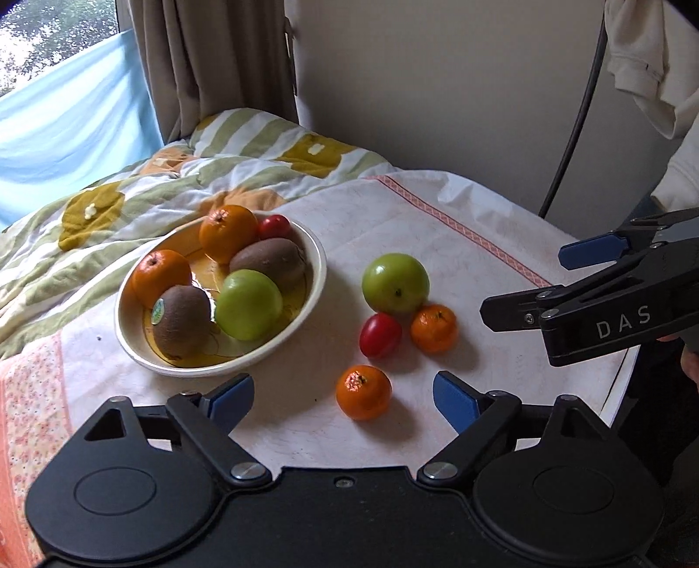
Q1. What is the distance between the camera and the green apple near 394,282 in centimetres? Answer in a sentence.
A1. The camera is 24.7 centimetres from the green apple near 394,282.

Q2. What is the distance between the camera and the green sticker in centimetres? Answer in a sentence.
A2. The camera is 22.6 centimetres from the green sticker.

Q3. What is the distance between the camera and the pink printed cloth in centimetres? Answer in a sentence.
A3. The camera is 34.2 centimetres from the pink printed cloth.

